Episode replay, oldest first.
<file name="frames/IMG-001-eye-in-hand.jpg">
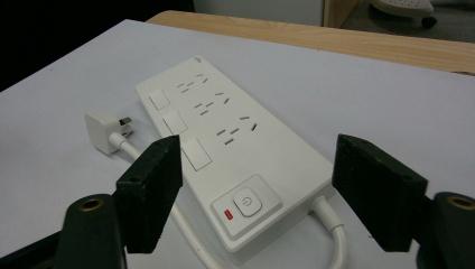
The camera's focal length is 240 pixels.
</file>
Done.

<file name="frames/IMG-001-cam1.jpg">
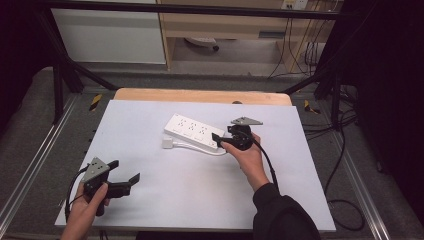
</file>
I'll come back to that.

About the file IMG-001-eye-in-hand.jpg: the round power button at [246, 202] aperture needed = 1.4 centimeters
